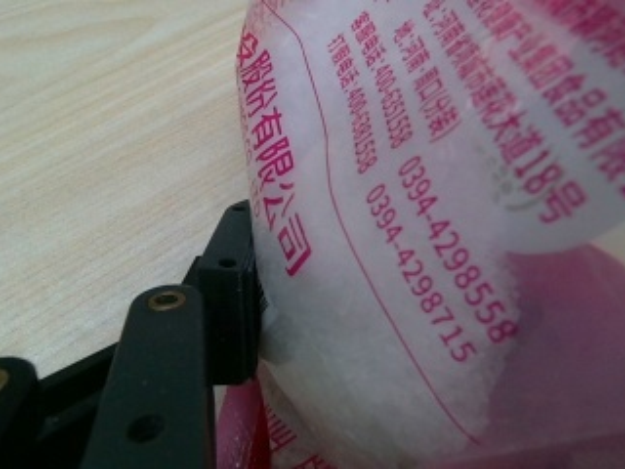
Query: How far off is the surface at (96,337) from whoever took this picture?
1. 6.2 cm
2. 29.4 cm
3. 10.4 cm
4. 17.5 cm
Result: 3
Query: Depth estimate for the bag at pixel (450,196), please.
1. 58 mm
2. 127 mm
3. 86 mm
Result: 1
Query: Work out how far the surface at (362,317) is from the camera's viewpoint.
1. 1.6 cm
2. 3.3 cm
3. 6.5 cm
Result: 3
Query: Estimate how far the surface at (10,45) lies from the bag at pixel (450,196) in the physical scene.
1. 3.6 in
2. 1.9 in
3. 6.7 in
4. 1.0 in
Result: 3
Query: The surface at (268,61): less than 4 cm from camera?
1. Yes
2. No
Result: 2
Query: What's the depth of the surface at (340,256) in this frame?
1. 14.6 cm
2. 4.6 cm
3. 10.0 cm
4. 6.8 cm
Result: 4
